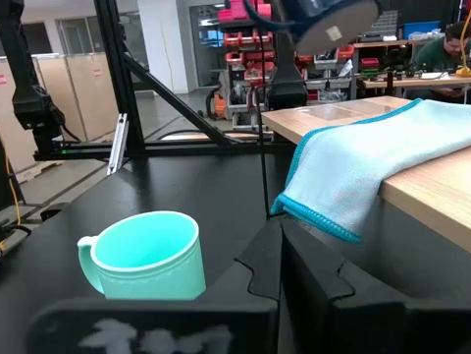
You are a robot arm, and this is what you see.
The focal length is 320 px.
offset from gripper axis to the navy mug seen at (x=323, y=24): Right by 56 millimeters, up by 85 millimeters.
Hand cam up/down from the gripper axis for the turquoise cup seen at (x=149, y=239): Down.
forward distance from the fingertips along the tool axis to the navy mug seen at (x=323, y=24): 214 millimeters.
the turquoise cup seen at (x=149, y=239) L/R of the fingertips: Left.
